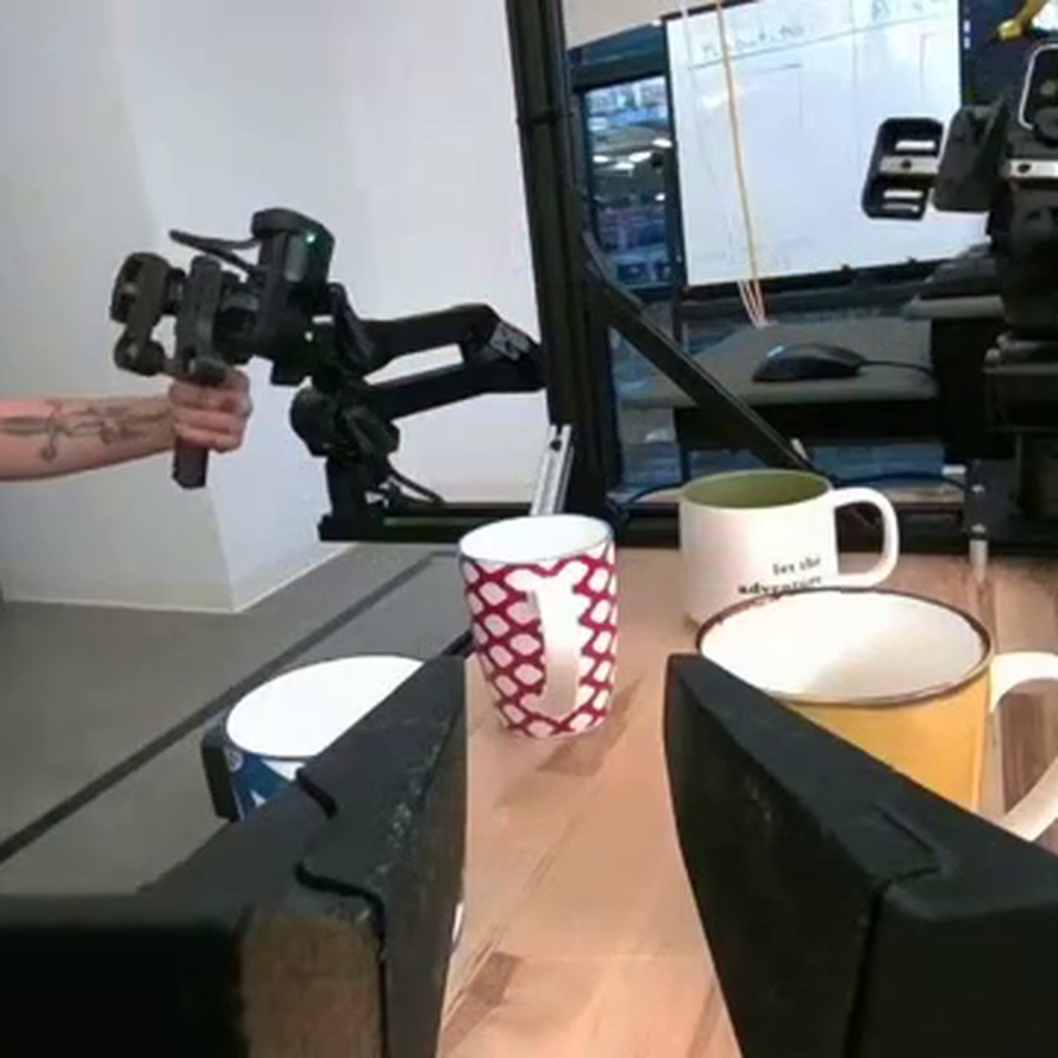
Query: Pulling a string tight with the handle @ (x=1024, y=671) as the anchor and the red-and-white patterned mug as the far end, which way does it stretch in the image, left or right?
Result: Left.
Query: Dragging the mouse pointer from the handle to the red-and-white patterned mug in this image, which way would it move, left or right?
Result: Left.
